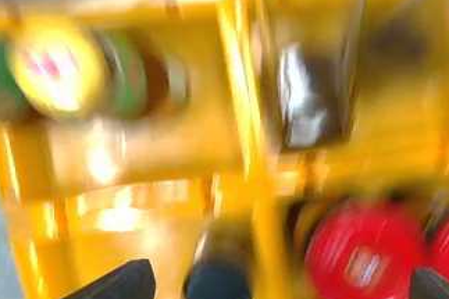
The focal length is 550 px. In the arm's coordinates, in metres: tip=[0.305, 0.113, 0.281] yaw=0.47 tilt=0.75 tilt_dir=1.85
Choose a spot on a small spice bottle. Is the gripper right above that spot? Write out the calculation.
Small spice bottle: at (216, 291)
Spot straight below the gripper: (240, 196)
Error right in the picture ≈ -0.015 m
Error up in the picture ≈ -0.052 m
Picture right, in the arm's axes = (cos(yaw), sin(yaw)) = (cos(0.47), sin(0.47)) = (0.892, 0.453)
Picture up, in the arm's axes = (-sin(yaw), cos(yaw)) = (-0.453, 0.892)
Move = error right × picture right + error up × picture up = -0.015 × (0.892, 0.453) + (-0.052) × (-0.453, 0.892) = (0.010, -0.053) m
Goal = tip + move = (0.305, 0.113) + (0.010, -0.053) = (0.315, 0.060) m
Length of the move = √(0.010² + (-0.053)²) = 0.054 m
Lined up (within 0.02 m)? 0.054 ≥ 0.02, so no
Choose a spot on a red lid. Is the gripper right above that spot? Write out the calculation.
Red lid: at (364, 249)
Spot straight below the gripper: (240, 196)
Error right in the picture ≈ 0.063 m
Error up in the picture ≈ -0.023 m
Picture right, in the arm's axes = (cos(yaw), sin(yaw)) = (cos(0.47), sin(0.47)) = (0.892, 0.453)
Picture up, in the arm's axes = (-sin(yaw), cos(yaw)) = (-0.453, 0.892)
Move = error right × picture right + error up × picture up = 0.063 × (0.892, 0.453) + (-0.023) × (-0.453, 0.892) = (0.067, 0.008) m
Goal = tip + move = (0.305, 0.113) + (0.067, 0.008) = (0.372, 0.121) m
Length of the move = √(0.067² + 0.008²) = 0.067 m
Lined up (within 0.02 m)? 0.067 ≥ 0.02, so no
